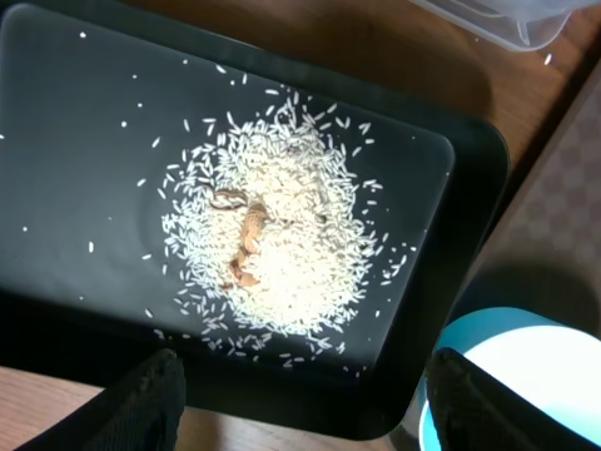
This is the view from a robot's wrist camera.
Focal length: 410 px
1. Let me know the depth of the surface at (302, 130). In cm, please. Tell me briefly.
The surface at (302, 130) is at a depth of 22 centimetres.
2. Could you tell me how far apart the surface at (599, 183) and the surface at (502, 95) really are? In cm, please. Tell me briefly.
Measured point to point, the surface at (599, 183) and the surface at (502, 95) are 8 centimetres apart.
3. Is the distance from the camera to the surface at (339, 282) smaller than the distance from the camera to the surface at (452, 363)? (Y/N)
N
